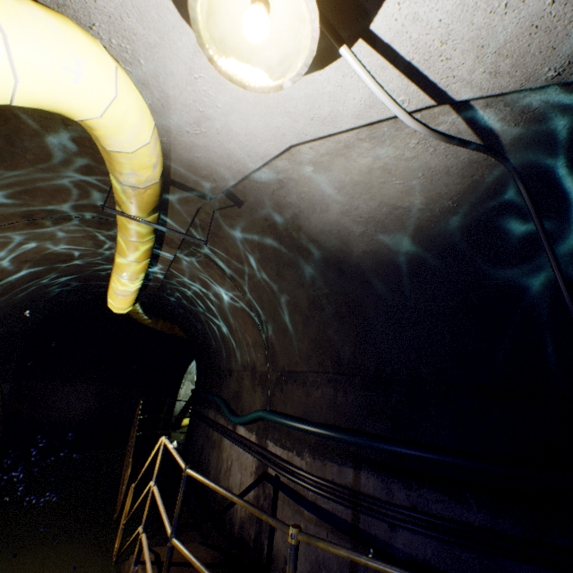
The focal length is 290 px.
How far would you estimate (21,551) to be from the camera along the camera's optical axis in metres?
4.63

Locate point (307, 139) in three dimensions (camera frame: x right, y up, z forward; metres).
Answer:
(0.16, 1.09, 2.13)

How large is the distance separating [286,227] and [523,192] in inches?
78.2

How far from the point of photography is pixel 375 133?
82.6 inches

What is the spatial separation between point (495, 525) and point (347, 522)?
4.06 feet

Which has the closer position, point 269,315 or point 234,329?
point 269,315

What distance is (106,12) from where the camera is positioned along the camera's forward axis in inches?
60.3

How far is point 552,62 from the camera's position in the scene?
1.48 metres

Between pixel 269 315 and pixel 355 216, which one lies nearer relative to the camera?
pixel 355 216

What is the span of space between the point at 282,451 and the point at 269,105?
12.6 feet

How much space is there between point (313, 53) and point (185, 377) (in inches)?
647

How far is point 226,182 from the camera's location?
270cm

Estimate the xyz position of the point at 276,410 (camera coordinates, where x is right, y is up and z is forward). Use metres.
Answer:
(-0.15, -1.79, 4.12)

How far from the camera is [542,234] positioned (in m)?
2.02

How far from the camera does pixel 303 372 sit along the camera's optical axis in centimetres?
363

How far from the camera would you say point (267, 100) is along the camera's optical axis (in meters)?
1.88

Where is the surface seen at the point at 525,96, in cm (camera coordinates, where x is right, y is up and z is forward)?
(144, 115, 173)

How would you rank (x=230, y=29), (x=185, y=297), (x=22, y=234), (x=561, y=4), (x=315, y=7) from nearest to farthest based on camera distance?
(x=315, y=7) → (x=230, y=29) → (x=561, y=4) → (x=22, y=234) → (x=185, y=297)

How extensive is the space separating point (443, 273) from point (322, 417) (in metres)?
2.02

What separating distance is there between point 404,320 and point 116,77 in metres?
2.83

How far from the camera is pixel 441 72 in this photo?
1596 millimetres

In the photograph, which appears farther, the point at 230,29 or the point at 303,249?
the point at 303,249

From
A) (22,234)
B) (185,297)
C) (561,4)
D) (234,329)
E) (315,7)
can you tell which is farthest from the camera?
(185,297)
